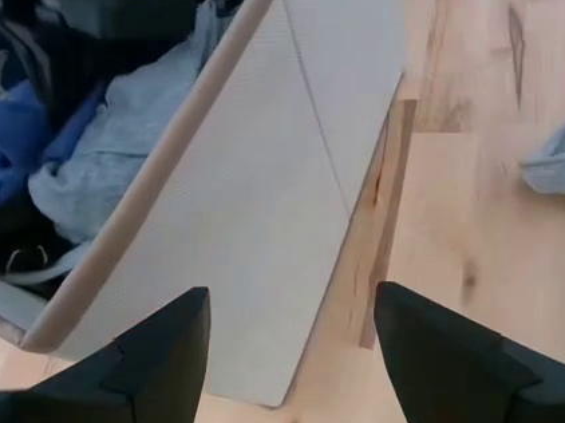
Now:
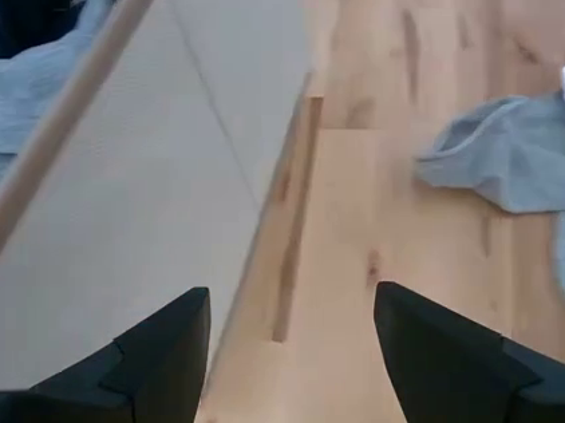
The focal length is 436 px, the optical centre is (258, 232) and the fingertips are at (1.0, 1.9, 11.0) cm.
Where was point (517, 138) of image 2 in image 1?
out of view
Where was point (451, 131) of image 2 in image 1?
out of view
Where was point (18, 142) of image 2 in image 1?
[133, 144]
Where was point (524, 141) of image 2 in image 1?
out of view
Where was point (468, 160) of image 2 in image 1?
out of view
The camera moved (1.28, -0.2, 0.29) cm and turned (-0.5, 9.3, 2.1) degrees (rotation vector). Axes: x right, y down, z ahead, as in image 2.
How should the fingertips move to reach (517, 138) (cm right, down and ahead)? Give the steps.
Match in image 1: out of view, so can't triangulate
Depth by eye ~ 28.5 cm
Right of the camera ~ 17.2 cm
Down from the camera ~ -6.2 cm
Offset = (right, down, depth) - fingertips = (17.2, -6.2, 28.5) - (1.0, 1.9, 11.0) = (16.2, -8.1, 17.5) cm
Between the fingers? no
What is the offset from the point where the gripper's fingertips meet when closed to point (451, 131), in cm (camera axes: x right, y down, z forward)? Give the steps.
Match in image 1: out of view, so can't triangulate
Depth by eye ~ 29.3 cm
Right of the camera = (x - centre x) * depth / focal length = (451 - 258) * 29.3 / 436 = 13.0 cm
Down from the camera = (y - centre y) * depth / focal length = (131 - 232) * 29.3 / 436 = -6.8 cm
Offset = (right, down, depth) - fingertips = (13.0, -6.8, 29.3) - (1.0, 1.9, 11.0) = (12.0, -8.7, 18.3) cm
Between the fingers? no
